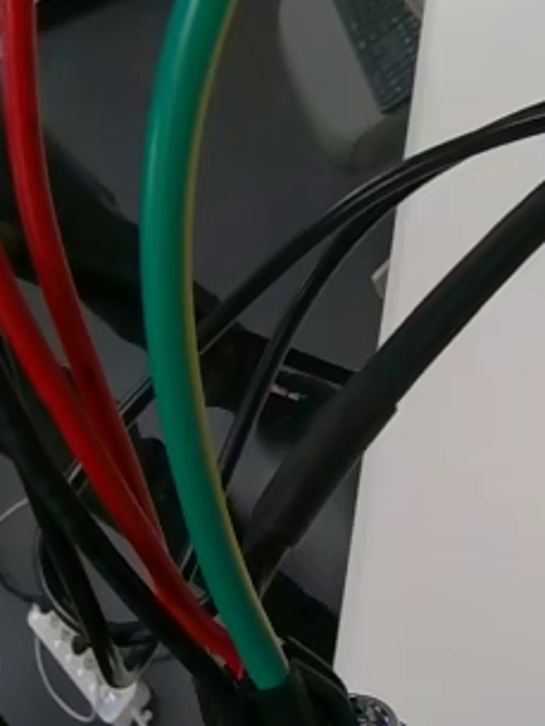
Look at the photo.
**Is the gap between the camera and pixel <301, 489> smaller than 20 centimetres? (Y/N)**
Y

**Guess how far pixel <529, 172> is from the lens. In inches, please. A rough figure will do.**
approx. 24 inches

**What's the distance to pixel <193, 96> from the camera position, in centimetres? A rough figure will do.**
approx. 7 centimetres

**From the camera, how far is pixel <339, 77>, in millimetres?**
approx. 1268 millimetres

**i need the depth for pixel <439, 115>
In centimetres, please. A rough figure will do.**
approx. 69 centimetres

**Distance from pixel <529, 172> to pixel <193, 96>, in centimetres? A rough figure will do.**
approx. 57 centimetres

